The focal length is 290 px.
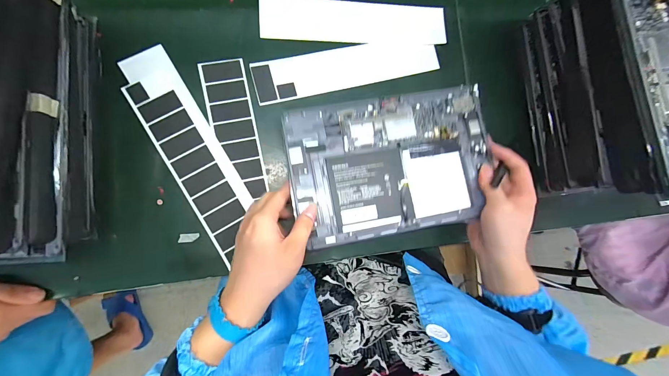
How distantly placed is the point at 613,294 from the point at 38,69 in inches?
45.59

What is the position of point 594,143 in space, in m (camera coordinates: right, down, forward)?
(0.305, -0.052, 0.340)

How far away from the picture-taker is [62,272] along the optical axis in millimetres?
343

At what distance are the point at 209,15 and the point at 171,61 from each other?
0.080 m

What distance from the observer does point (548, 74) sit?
40.1 cm

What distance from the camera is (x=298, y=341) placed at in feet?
0.805

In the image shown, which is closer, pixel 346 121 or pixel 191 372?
pixel 191 372

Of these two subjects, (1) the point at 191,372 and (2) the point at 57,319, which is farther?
(2) the point at 57,319

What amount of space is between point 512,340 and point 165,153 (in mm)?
418

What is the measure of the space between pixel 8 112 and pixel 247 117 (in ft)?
0.708

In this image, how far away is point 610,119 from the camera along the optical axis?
0.319 m

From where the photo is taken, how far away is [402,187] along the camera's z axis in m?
0.358

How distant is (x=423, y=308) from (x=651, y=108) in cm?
29.0

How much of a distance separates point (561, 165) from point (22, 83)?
0.584 m

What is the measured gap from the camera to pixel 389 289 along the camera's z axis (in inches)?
13.86

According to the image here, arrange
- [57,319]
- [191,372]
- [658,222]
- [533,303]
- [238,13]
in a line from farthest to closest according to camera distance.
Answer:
[658,222] → [57,319] → [238,13] → [533,303] → [191,372]

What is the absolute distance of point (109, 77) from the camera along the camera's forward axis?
364 mm

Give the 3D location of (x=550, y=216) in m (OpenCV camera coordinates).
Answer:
(0.724, 0.096, 0.968)

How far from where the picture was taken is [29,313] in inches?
13.13

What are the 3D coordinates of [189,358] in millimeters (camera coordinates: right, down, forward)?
(-139, 164, 277)

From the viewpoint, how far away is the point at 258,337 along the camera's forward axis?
27.3 centimetres

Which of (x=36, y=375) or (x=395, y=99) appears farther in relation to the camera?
(x=36, y=375)

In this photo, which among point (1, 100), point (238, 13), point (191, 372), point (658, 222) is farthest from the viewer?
point (658, 222)
